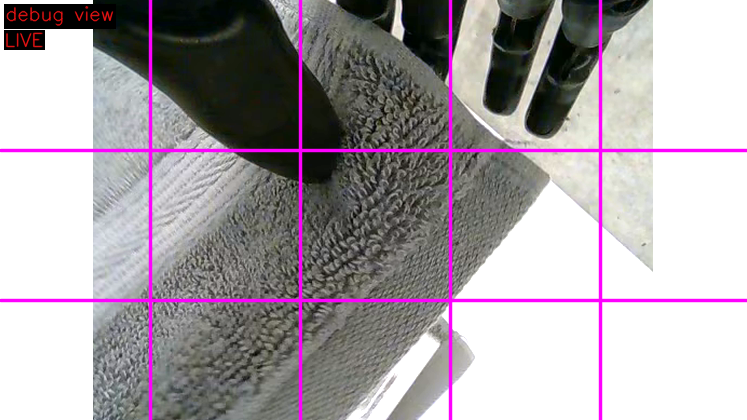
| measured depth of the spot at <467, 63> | 662 mm. |
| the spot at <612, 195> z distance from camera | 562 mm. |
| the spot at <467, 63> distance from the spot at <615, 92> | 218 mm. |
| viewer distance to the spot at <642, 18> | 513 mm. |
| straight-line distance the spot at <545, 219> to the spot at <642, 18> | 269 mm. |
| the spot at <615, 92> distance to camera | 542 mm. |
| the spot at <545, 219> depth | 510 mm. |
